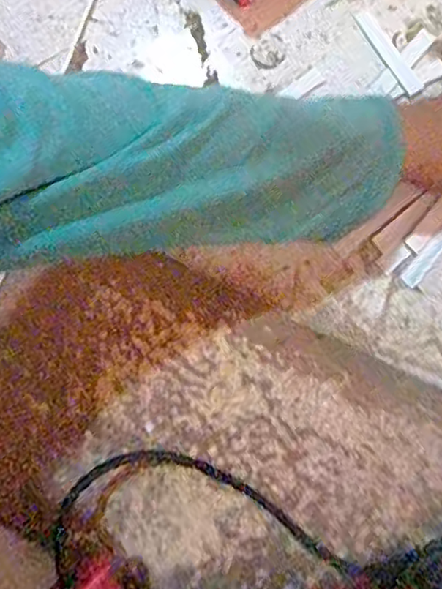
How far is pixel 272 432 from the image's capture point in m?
0.430

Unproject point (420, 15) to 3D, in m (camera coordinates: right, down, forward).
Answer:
(0.164, -0.226, 0.427)

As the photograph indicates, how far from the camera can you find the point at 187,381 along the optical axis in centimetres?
43.2

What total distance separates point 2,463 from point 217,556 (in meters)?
0.160

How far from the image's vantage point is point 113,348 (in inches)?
17.12

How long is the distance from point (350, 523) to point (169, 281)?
0.206 metres

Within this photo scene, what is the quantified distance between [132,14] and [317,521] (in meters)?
0.403

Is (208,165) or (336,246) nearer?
(208,165)

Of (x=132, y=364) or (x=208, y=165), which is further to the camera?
(x=132, y=364)

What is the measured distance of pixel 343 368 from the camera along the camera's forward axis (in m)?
0.427

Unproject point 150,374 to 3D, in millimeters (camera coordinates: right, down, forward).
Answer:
(-48, 53, 434)

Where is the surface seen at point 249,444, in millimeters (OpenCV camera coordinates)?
(22, 100, 431)

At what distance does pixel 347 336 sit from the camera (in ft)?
1.443

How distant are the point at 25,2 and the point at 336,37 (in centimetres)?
26.0

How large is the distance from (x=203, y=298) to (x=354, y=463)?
0.509 feet

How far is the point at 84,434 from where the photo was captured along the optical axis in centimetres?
43.8

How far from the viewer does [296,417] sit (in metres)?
0.429

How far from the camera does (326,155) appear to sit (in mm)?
306

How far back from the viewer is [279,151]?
29.7 centimetres

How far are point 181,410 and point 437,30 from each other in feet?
1.159

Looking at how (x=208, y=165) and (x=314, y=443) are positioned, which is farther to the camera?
(x=314, y=443)
